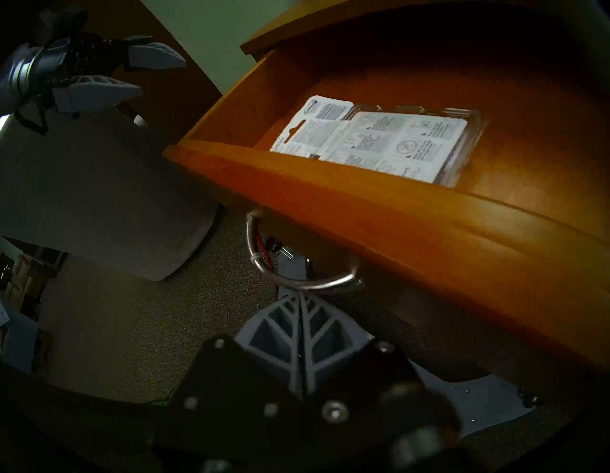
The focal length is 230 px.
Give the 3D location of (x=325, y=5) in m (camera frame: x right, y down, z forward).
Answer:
(0.025, -0.240, 0.203)

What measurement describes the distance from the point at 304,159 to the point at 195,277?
44.52 inches

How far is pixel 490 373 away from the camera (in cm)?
38.2

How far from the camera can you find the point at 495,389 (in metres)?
0.334

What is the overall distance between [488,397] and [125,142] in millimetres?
1286

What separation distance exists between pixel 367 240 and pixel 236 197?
109 millimetres

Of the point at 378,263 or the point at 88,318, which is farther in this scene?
the point at 88,318

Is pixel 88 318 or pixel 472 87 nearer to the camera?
pixel 472 87

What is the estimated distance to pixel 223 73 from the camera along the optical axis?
2.087 ft

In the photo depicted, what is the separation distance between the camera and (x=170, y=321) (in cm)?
102.9

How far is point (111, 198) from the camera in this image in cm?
82.5

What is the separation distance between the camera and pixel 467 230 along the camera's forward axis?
0.192ft

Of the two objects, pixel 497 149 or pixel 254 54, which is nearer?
pixel 497 149

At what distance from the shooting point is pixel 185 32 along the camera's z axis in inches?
20.54

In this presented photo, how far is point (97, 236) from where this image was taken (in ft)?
2.838

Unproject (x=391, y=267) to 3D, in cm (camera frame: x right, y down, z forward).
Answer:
(2.7, 1.0, 6.8)

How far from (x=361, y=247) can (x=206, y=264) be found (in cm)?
113.8

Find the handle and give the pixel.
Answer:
(297, 284)
